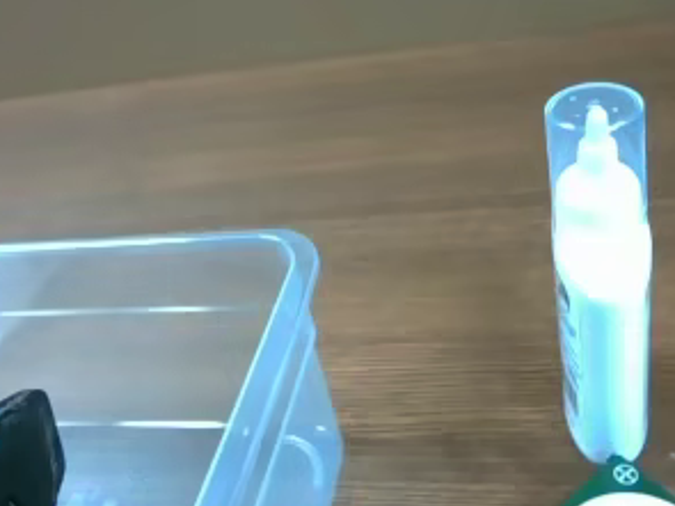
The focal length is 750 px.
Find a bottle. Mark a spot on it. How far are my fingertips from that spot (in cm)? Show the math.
Where the fingertips would meet: pixel (433, 430), depth ≈ 9.5 cm
Bottle: pixel (607, 156), depth ≈ 20.9 cm
Forward = object depth - fingertip depth = 20.9 - 9.5 = 11.4 cm
Right of the fingertips ≈ 4.9 cm
Down from the fingertips ≈ -3.5 cm
Distance = √(forward² + right² + down²) = √(11.4² + 4.9² + (-3.5)²) = 12.9 cm
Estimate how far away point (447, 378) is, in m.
0.321
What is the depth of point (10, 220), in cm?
49.8
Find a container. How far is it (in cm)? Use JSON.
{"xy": [154, 328], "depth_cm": 29.8}
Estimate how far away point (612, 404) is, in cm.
24.8
